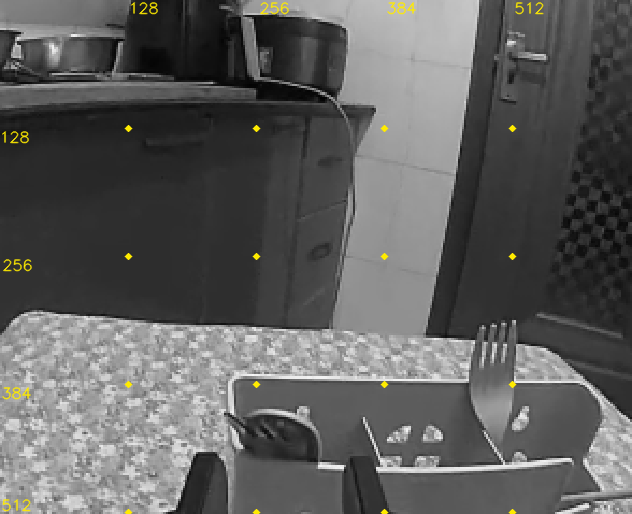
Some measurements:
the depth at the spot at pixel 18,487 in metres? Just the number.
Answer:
0.276
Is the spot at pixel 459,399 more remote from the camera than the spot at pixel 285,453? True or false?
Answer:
True
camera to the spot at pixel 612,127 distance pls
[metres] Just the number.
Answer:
1.318
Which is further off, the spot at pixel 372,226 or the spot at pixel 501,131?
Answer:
spot at pixel 372,226
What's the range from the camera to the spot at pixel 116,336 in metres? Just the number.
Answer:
0.491
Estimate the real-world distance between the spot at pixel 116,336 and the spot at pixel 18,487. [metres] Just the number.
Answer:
0.223
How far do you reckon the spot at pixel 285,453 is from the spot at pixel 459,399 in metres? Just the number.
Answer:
0.113
